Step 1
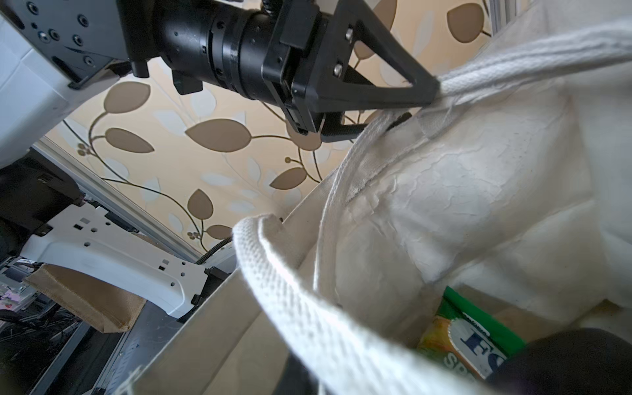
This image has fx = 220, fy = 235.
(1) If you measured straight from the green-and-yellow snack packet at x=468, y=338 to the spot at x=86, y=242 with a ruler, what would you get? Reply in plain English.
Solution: Approximately 0.424 meters.
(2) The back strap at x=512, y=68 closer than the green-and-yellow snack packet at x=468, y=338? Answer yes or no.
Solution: Yes.
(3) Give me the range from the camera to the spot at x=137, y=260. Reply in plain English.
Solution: I'd estimate 0.302 meters.
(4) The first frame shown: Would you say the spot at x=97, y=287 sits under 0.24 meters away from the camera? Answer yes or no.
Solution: No.
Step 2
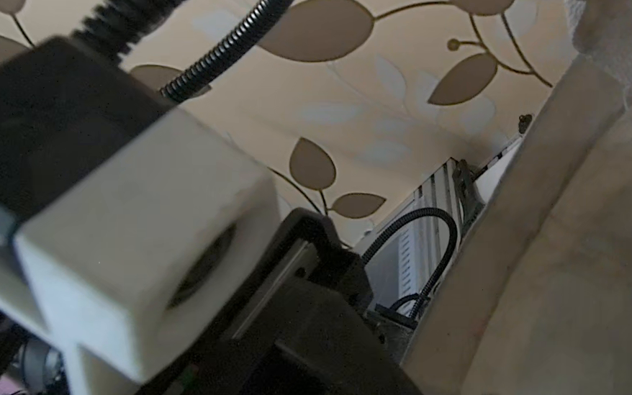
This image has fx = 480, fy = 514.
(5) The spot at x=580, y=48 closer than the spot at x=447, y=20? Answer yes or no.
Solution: Yes.
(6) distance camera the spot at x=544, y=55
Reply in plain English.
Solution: Estimated at 0.595 meters.
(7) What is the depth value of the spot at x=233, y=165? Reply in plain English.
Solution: About 0.089 meters from the camera.
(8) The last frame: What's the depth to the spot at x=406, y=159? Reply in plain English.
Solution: Looks like 0.753 meters.
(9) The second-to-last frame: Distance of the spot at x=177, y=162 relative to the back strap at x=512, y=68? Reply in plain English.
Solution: Estimated: 0.664 meters.
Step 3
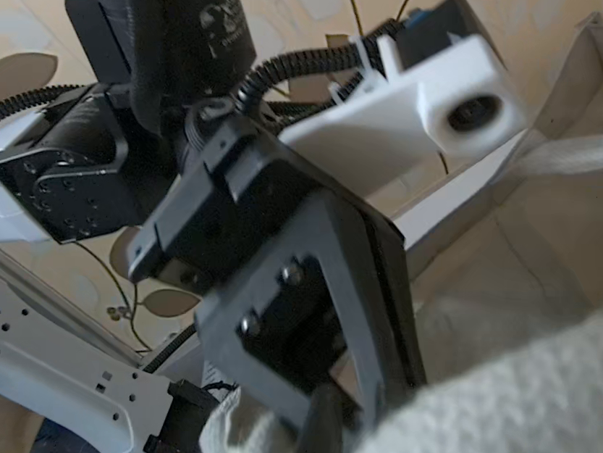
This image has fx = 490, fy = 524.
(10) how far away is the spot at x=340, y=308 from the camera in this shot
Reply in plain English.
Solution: Approximately 0.150 meters.
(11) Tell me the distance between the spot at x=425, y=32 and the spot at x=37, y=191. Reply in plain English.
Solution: Close to 0.201 meters.
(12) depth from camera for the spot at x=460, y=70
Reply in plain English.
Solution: I'd say 0.151 meters.
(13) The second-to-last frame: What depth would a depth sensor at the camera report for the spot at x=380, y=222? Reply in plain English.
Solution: Roughly 0.858 meters from the viewpoint.
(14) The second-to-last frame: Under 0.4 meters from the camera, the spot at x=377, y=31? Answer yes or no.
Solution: No.
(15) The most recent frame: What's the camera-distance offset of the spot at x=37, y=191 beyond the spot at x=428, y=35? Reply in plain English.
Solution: Around 0.090 meters, I think.
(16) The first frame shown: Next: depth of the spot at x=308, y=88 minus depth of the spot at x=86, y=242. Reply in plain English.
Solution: Something like -0.142 meters.
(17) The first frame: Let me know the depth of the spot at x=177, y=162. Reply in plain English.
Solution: It's about 0.575 meters away.
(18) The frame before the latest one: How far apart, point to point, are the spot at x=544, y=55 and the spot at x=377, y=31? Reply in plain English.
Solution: That's roughly 0.229 meters.
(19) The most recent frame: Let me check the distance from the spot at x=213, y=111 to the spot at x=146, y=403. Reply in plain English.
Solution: Approximately 0.359 meters.
